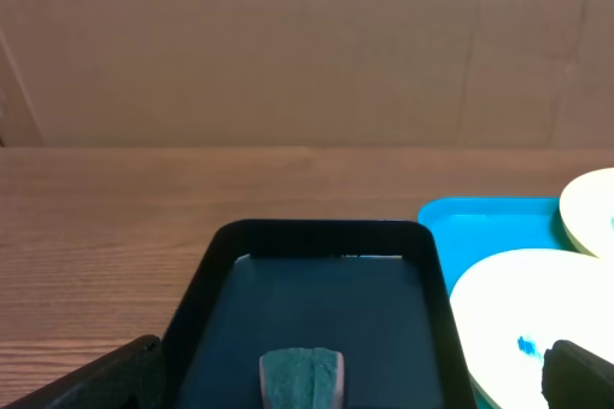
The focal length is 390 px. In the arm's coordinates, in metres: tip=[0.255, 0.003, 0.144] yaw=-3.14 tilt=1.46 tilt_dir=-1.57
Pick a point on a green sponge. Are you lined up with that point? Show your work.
Green sponge: at (302, 372)
Where the gripper would land, going straight down: below the image
Error right in the image ≈ -0.031 m
Error up in the image ≈ 0.087 m
Image right, in the arm's axes = (cos(yaw), sin(yaw)) = (cos(-3.14), sin(-3.14)) = (-1.000, -0.002)
Image up, in the arm's axes = (-sin(yaw), cos(yaw)) = (0.002, -1.000)
Move = error right × image right + error up × image up = -0.031 × (-1.000, -0.002) + 0.087 × (0.002, -1.000) = (0.031, -0.087) m
Target = tip + move = (0.255, 0.003) + (0.031, -0.087) = (0.286, -0.084) m
Distance to move = √(0.031² + (-0.087)²) = 0.092 m
Lined up (within 0.02 m)? 0.092 ≥ 0.02, so no
